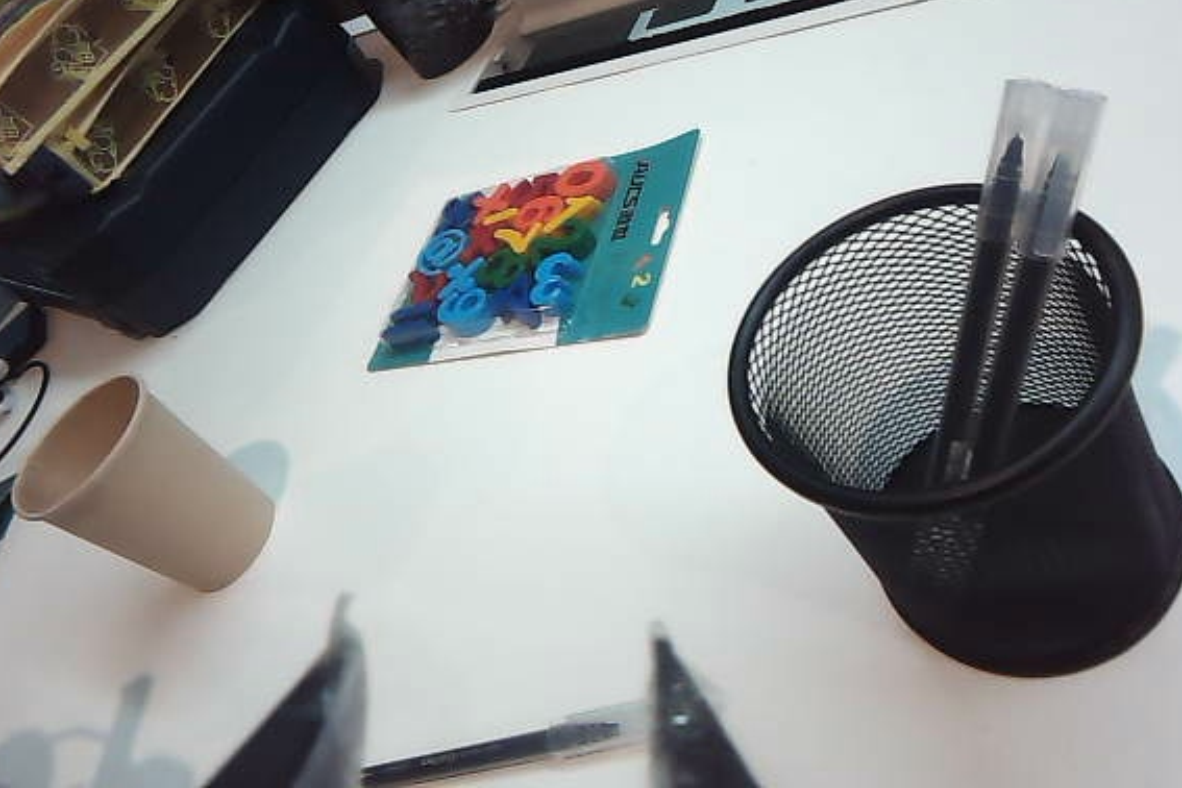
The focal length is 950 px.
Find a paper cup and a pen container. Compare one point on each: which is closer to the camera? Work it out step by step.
Paper cup: pixel (121, 476), depth ≈ 39.7 cm
Pen container: pixel (1032, 568), depth ≈ 21.9 cm
Depths: 21.9 < 39.7
Closer to the camera: pen container
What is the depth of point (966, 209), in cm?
23.7
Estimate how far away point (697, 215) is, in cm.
44.6
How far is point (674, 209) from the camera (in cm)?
45.7
